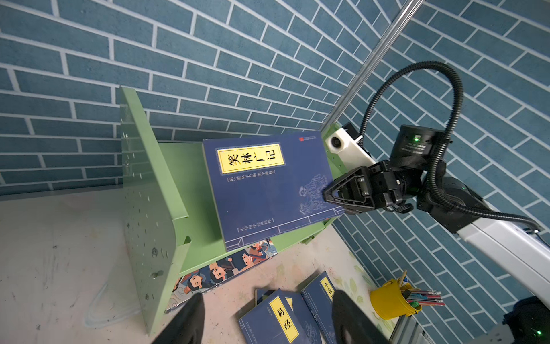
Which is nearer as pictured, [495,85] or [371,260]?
[495,85]

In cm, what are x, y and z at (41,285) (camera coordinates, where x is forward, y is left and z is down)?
(34.7, 40.8, 16.3)

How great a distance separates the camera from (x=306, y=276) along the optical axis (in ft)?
2.050

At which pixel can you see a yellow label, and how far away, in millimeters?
(250, 158), 260 millimeters

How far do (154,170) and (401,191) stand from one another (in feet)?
1.138

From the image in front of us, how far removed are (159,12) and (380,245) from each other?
36.90 inches

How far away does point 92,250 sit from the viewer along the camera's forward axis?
0.413 meters

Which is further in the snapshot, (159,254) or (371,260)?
(371,260)

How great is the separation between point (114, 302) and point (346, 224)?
0.833 meters

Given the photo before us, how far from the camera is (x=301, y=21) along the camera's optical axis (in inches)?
18.59

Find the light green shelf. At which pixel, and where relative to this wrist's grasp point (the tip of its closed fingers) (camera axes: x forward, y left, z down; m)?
(149, 208), offset (0.106, 0.122, -0.031)

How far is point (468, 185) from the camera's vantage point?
1.906 feet

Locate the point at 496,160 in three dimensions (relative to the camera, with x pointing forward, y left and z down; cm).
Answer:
(53.4, -63.3, -7.2)

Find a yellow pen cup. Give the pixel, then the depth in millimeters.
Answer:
(392, 300), 622 millimeters

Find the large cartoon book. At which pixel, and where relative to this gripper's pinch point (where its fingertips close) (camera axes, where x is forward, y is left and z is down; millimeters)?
(226, 268), offset (266, 75, 89)

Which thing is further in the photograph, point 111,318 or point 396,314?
point 396,314

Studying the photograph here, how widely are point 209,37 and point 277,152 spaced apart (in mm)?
302

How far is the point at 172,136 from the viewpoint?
522 mm

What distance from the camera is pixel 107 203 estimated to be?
0.484 meters

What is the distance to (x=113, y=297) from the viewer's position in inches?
14.97

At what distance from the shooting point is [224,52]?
0.433 metres
